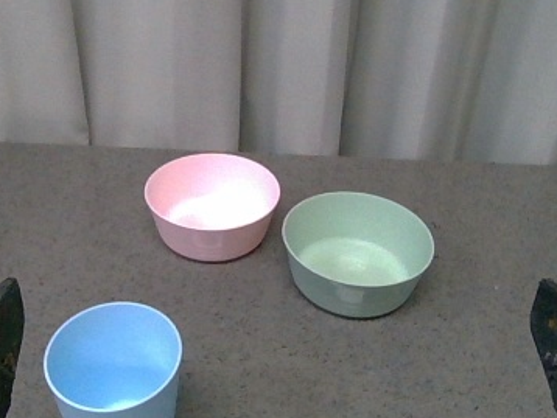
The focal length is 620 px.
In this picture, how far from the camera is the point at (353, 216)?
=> 0.556 metres
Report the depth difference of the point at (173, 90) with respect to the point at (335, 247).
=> 0.100 metres
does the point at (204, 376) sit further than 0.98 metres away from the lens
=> nope
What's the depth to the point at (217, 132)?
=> 0.688 metres
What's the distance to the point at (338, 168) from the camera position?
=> 0.679 metres
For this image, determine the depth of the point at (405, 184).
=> 0.661 metres
